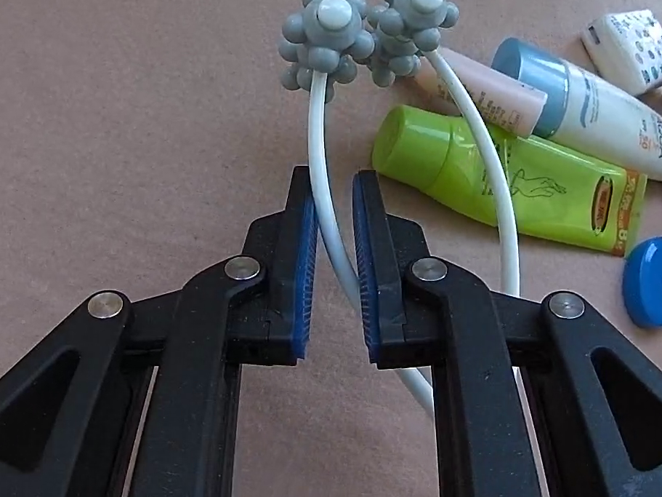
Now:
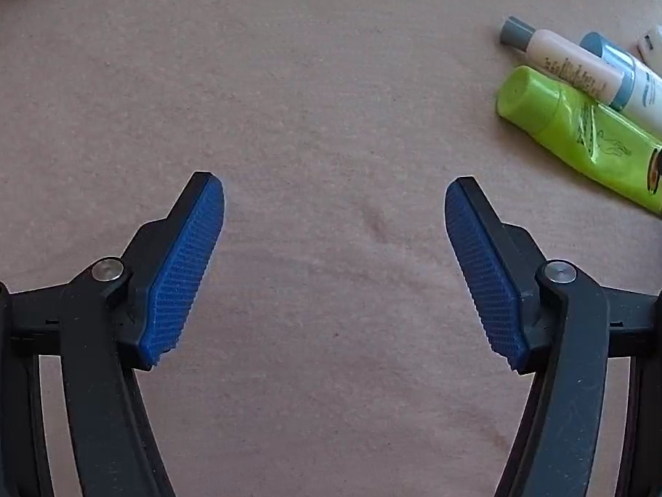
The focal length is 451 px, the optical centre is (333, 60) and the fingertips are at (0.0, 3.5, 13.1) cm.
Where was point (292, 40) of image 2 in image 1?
[103, 104]
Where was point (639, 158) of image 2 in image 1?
[578, 193]
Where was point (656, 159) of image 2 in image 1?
[604, 189]
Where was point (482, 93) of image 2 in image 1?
[352, 142]
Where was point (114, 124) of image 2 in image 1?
out of view
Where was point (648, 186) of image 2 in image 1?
[593, 225]
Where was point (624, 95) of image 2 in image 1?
[552, 120]
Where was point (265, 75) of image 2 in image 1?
[71, 151]
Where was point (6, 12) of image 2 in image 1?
out of view
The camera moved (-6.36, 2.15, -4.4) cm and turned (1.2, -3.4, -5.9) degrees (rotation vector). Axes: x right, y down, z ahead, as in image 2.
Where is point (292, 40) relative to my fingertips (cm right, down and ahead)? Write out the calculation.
Match in image 1: (103, 104)
Lens distortion: too large to triangulate
Estimated depth ≈ 21.0 cm
Right of the camera = (x − centre x) × depth / focal length = (292 − 333) × 21.0 / 451 = -1.9 cm
Down from the camera = (y − centre y) × depth / focal length = (40 − 60) × 21.0 / 451 = -0.9 cm
Offset = (right, down, depth) − fingertips = (-1.9, -0.9, 21.0) − (0.0, 3.5, 13.1) = (-1.9, -4.4, 7.9) cm
Between the fingers? no
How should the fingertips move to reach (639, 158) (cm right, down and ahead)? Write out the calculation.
Match in image 1: (578, 193)
Lens distortion: large, but it has little effect on this depth
Without the rotation = (578, 193) rotated by (-1.2, 3.4, 5.9) degrees = (599, 235)
Parallax in y = 235 − 158 = 77 px
Pixels from centre = 235 − 60 = 175 px
Depth = (focal length × move down − pixels from centre × move ahead) / parallax = (451 × 2.15 − 175 × (-4.4)) / 77 = (969.65 − (-770)) / 77 = 1739.65 / 77 = 22.6 cm
Right of the camera ≈ 18.8 cm
Down from the camera ≈ 6.0 cm
Offset = (right, down, depth) − fingertips = (18.8, 6.0, 22.6) − (0.0, 3.5, 13.1) = (18.8, 2.5, 9.5) cm
Between the fingers? no
